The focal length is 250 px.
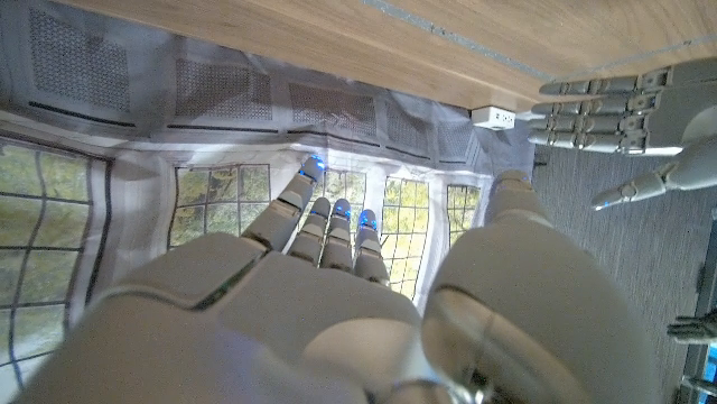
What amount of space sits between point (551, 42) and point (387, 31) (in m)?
0.279

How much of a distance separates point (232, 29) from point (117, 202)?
0.332 metres

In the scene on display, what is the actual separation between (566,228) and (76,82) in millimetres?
2238

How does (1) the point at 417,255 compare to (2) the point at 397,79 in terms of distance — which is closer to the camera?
(2) the point at 397,79

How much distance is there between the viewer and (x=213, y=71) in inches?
18.86

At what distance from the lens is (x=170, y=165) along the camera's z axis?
0.457 meters

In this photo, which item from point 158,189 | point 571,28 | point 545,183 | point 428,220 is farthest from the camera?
point 545,183

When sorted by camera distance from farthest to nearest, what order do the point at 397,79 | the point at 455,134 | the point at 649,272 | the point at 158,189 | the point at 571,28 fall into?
the point at 649,272 → the point at 455,134 → the point at 397,79 → the point at 158,189 → the point at 571,28

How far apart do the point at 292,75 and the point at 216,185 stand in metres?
0.273

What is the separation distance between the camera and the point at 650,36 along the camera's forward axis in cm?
39.7

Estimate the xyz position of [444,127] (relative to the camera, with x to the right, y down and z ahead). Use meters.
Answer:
(0.257, -0.243, 0.787)

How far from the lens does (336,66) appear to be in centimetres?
55.0

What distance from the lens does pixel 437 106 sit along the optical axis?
0.766 m

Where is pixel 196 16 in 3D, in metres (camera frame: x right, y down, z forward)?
(-0.264, -0.284, 0.394)

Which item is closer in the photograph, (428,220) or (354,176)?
(354,176)

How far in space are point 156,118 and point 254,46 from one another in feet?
0.706

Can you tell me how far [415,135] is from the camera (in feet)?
2.338

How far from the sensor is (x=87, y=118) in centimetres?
41.3

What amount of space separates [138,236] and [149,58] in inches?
11.46

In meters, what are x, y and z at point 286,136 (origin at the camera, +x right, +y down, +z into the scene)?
(-0.160, -0.143, 0.519)

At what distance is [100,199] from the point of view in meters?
0.405

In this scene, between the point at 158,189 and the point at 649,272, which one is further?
the point at 649,272

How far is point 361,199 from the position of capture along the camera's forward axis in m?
0.599
